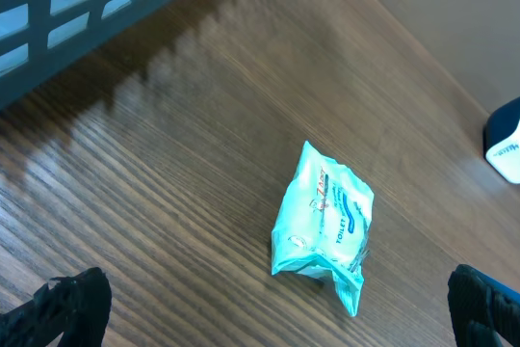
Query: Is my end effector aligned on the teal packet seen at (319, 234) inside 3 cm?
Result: Nope.
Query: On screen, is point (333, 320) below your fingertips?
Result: Yep.
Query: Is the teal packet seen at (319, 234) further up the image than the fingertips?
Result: Yep.
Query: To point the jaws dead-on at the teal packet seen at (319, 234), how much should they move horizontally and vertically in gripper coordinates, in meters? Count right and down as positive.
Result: (0.022, 0.057)
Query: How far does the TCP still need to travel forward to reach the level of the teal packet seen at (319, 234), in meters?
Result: 0.101
